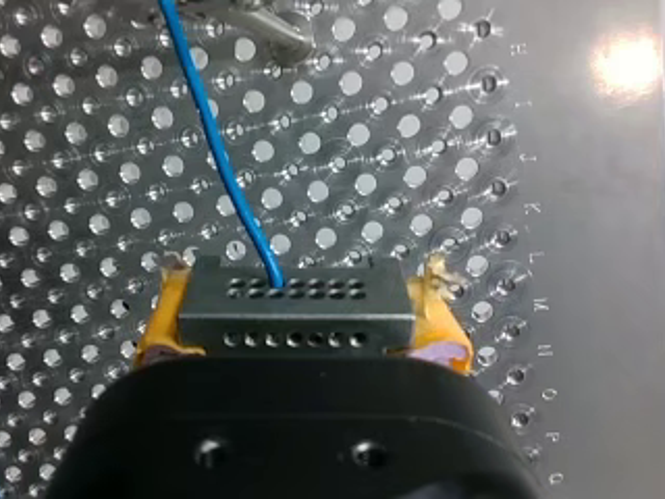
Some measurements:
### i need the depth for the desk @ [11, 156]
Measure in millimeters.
It's about 272mm away.

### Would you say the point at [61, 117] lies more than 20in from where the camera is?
nope

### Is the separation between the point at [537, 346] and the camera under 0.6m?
yep

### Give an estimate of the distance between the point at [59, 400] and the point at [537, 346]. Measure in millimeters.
About 226mm.

